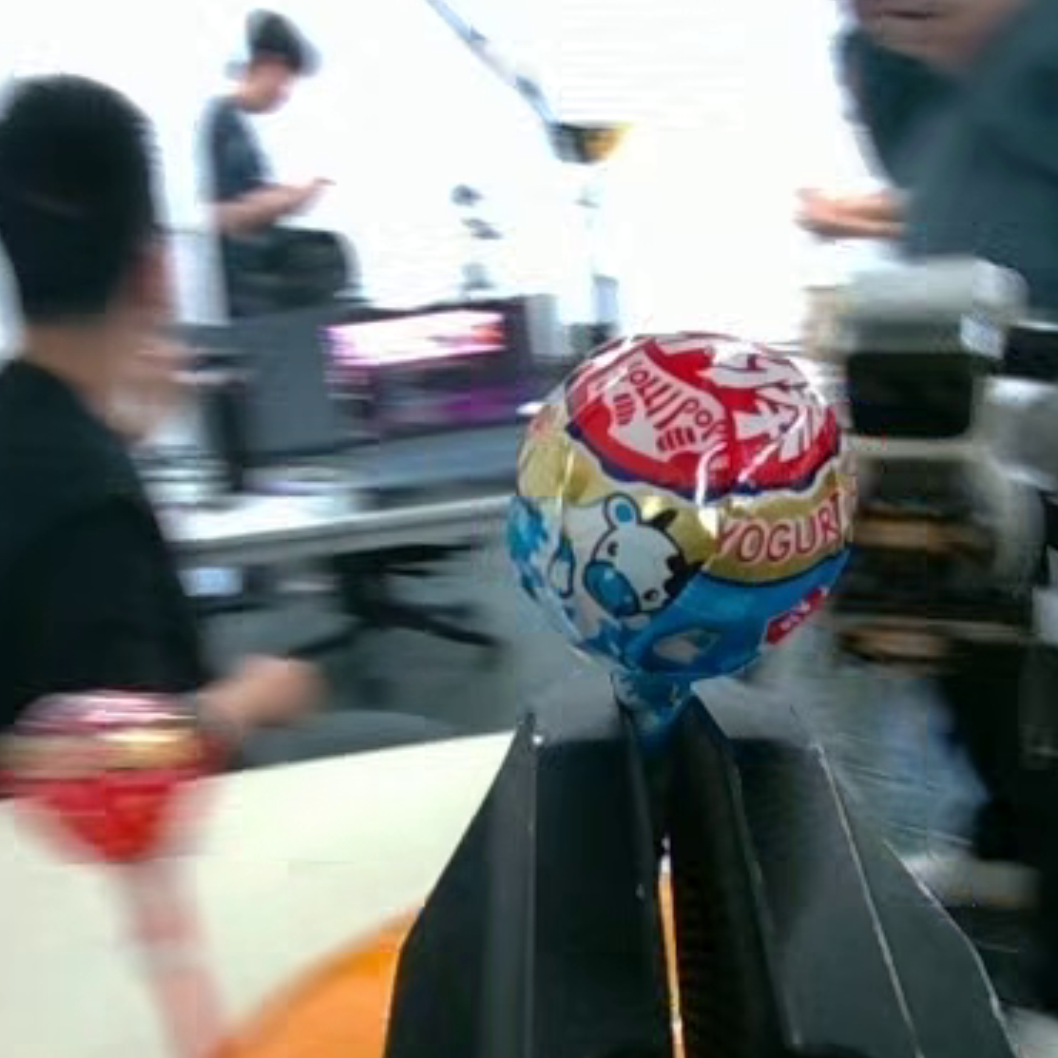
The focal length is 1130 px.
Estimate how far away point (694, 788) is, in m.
0.08
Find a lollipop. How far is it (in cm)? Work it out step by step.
Location: (682, 500)
Edges: (547, 620), (818, 383)
Apparent span = sqrt((818 - 547)^2 + (620 - 383)^2) = 360 px
Real span: about 2.6 cm
Depth = focal length * real span / apparent span = 1130 * 2.6 / 360 = 8.2 cm
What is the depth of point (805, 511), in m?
0.08
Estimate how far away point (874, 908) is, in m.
0.07
